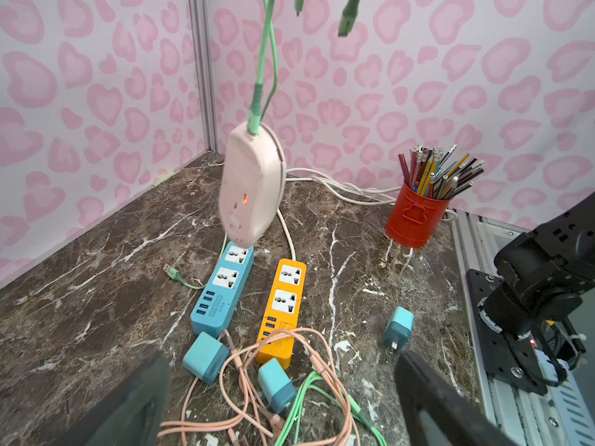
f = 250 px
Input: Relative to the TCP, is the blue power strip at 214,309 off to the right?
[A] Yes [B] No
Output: B
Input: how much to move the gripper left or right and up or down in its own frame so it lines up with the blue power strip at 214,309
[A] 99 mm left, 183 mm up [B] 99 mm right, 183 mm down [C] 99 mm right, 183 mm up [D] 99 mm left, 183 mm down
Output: D
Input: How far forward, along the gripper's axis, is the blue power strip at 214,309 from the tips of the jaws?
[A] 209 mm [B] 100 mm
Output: A
